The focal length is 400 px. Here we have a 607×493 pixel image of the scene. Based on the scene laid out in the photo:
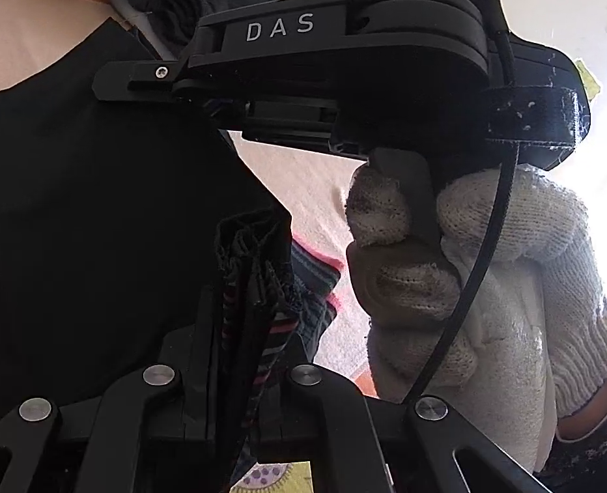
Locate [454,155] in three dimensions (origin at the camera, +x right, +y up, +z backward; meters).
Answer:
(0.047, 0.026, -0.115)

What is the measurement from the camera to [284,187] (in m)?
0.38

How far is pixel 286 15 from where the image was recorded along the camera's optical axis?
0.09 meters

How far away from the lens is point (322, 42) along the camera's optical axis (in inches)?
3.43

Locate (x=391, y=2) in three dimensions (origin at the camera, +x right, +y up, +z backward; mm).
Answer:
(23, 55, -80)

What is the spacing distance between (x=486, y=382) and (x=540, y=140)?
0.239 ft

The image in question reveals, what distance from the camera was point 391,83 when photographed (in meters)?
0.09

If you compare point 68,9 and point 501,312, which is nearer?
point 501,312

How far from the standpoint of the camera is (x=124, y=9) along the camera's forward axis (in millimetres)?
390

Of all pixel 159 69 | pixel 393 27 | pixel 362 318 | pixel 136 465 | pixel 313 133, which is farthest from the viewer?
pixel 362 318

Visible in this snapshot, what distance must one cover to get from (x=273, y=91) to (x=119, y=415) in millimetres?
96

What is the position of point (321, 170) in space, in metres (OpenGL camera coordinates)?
(0.021, 0.087, -0.458)

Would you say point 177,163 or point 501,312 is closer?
point 501,312

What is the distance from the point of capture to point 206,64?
0.10m

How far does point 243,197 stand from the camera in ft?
0.56

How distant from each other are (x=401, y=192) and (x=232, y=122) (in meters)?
0.08

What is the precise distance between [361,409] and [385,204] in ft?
0.23

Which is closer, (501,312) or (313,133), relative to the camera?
(501,312)

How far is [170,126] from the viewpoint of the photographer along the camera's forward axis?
0.16 meters

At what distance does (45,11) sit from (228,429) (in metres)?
0.44

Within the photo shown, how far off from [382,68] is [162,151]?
100mm

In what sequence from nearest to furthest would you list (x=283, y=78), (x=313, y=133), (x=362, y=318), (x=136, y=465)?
(x=136, y=465)
(x=283, y=78)
(x=313, y=133)
(x=362, y=318)

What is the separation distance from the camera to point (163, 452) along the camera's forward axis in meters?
0.07
